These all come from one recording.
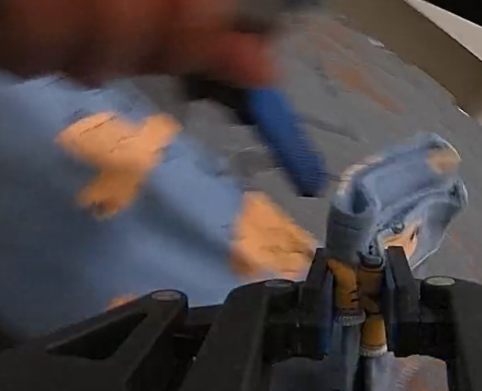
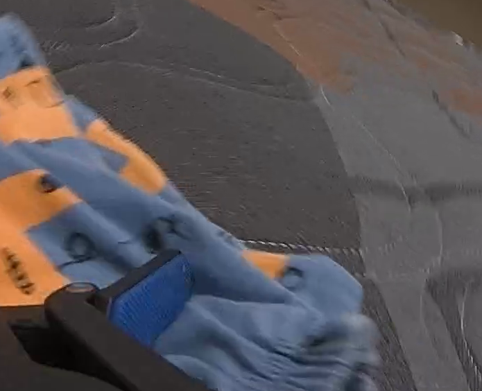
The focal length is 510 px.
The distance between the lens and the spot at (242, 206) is 24.7 cm.
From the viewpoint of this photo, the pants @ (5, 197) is 14.7 cm away.
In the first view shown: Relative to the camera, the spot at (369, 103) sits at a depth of 68.6 cm.
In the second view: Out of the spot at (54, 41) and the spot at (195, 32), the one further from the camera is the spot at (195, 32).
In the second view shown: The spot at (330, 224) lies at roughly 26.2 cm from the camera.
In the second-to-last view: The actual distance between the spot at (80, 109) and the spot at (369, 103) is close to 51.7 cm.
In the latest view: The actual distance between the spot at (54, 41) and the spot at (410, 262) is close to 25.1 cm.
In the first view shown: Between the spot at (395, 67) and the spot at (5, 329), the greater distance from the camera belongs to the spot at (395, 67).
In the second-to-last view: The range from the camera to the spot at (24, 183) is 20.0 cm.
